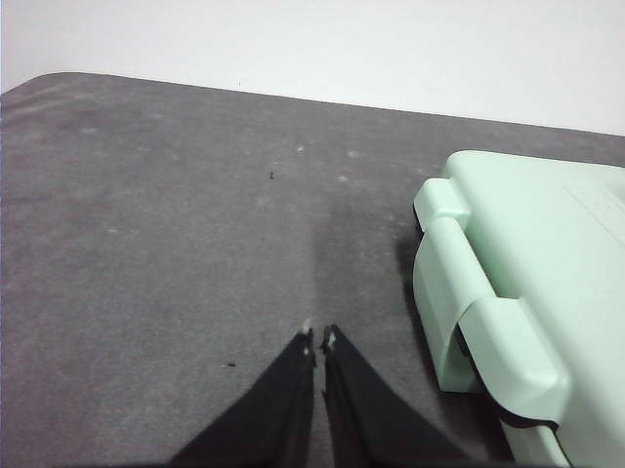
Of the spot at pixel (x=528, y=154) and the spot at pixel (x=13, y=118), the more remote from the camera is the spot at pixel (x=528, y=154).
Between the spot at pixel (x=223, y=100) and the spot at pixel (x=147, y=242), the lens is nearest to the spot at pixel (x=147, y=242).
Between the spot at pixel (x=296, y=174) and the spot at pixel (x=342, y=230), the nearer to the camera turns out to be the spot at pixel (x=342, y=230).
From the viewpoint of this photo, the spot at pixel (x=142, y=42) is sixty-five centimetres away.
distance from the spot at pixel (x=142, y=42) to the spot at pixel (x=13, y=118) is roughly twenty-three centimetres
